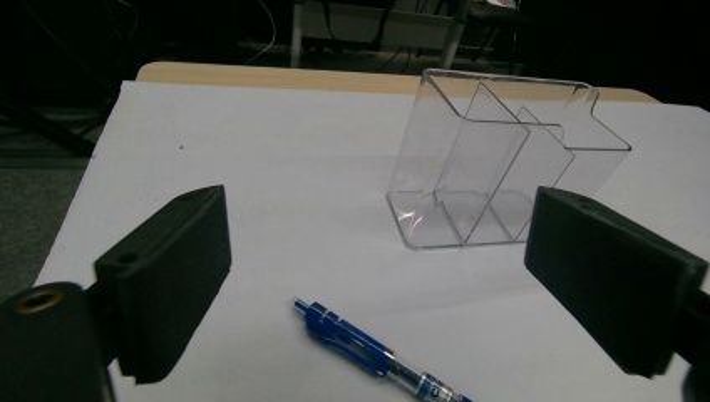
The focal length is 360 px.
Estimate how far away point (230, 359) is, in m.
0.178
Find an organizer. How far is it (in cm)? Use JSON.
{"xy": [503, 164], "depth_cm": 21.3}
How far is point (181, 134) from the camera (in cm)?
30.1
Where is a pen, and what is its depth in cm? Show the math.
Position in the image: (377, 355)
Edge pixels: (370, 371), (385, 347)
Span in pixels = √((385 - 370)² + (371 - 347)²) = 28 px
Actual span ≈ 1.4 cm
Depth = focal length · actual span / span in pixels = 360 · 1.4 / 28 = 18.0 cm
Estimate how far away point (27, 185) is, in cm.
103.7
